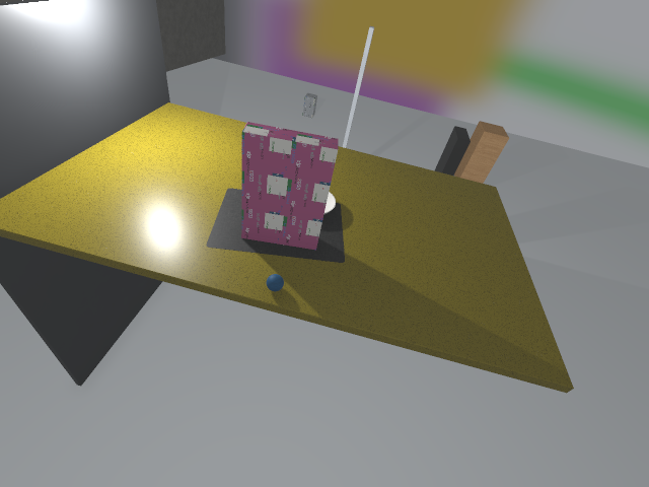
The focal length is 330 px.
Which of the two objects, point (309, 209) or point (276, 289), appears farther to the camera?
point (309, 209)

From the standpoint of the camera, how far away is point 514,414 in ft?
5.45

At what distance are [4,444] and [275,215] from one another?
139.7 cm

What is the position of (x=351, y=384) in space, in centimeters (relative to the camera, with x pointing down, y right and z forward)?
(70.0, 13.4, 162.8)

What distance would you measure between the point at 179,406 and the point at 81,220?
94.5 cm

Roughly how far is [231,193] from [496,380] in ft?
5.57

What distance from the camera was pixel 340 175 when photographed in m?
1.28

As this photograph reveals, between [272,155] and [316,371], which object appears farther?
[316,371]

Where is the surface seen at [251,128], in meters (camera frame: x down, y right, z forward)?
(-0.259, -0.163, 0.736)

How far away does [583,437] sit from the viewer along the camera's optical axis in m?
1.63

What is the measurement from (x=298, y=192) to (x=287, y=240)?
6.65 inches

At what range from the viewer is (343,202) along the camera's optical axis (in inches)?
45.21

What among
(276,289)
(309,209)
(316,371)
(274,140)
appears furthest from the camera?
(316,371)

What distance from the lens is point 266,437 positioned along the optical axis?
1391 millimetres

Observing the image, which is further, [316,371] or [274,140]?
[316,371]

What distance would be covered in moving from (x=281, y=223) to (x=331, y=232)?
189 millimetres

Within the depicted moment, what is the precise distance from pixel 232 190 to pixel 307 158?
428mm

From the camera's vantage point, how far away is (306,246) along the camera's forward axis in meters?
0.94

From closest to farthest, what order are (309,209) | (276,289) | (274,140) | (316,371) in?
(274,140) → (276,289) → (309,209) → (316,371)

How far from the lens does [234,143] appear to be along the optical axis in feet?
4.33

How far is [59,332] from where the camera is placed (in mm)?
1209

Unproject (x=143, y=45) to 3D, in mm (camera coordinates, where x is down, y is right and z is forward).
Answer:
(-755, -690, 1245)

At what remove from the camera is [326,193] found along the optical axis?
0.81 meters
